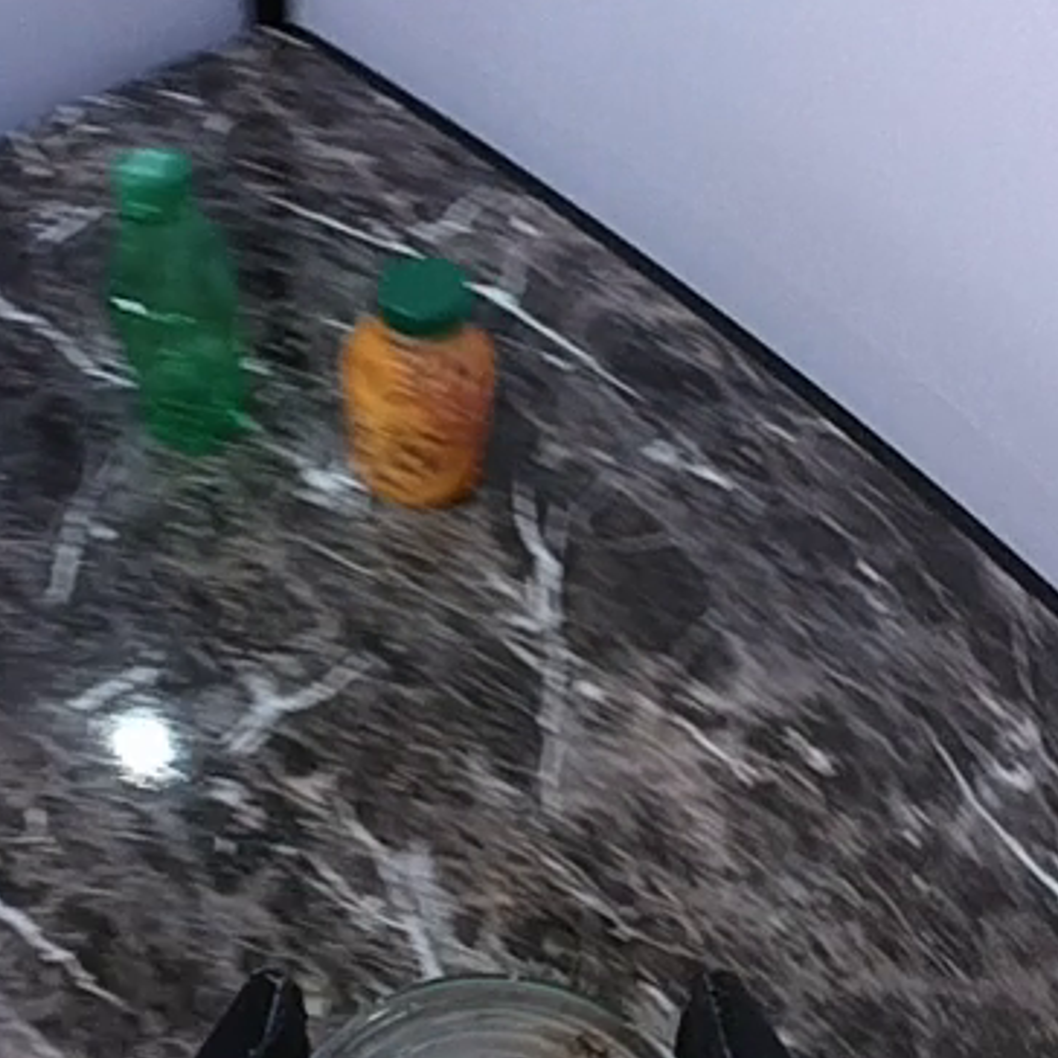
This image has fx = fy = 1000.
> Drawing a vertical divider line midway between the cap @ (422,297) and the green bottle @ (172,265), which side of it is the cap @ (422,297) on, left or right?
Right
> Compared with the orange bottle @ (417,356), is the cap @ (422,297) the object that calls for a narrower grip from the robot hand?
Yes
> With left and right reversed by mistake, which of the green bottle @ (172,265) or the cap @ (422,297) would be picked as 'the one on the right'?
The green bottle
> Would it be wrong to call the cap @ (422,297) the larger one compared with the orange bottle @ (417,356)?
Yes
